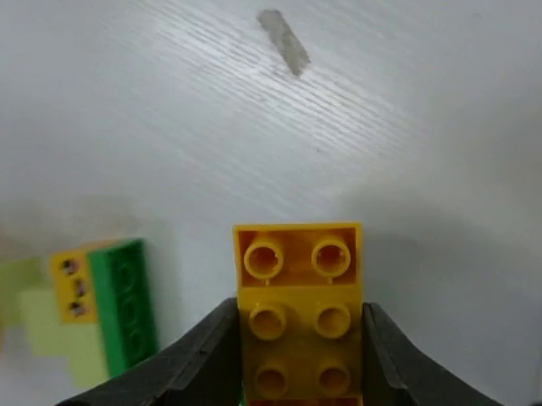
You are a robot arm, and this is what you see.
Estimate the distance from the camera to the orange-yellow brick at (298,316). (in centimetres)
13 centimetres from the camera.

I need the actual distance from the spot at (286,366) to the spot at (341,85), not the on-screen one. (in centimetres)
Straight line: 13 centimetres.

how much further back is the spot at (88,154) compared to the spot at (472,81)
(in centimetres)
Depth difference is 5 centimetres.

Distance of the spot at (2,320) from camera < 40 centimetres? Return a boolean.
true

